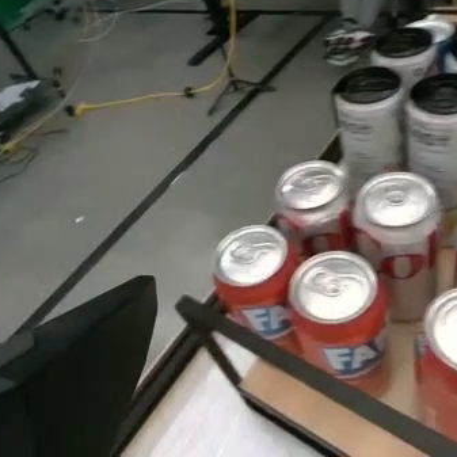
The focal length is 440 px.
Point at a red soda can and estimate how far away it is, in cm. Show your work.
Pixel: (311, 186)
Edge pixels: (278, 211), (349, 205)
Size in pixels = sqrt((349 - 278)^2 + (211 - 205)^2) = 71 px
Real size ≈ 5.4 cm
Depth = focal length * real size / size in pixels = 440 * 5.4 / 71 = 33.5 cm
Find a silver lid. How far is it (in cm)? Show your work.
Pixel: (332, 288)
Edge pixels: (290, 287), (376, 287)
Size in pixels = 376 - 290 = 86 px
Real size ≈ 5.4 cm
Depth = focal length * real size / size in pixels = 440 * 5.4 / 86 = 27.6 cm
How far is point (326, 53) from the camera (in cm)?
267.8
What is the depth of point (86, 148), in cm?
259.0
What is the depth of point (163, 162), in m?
2.307
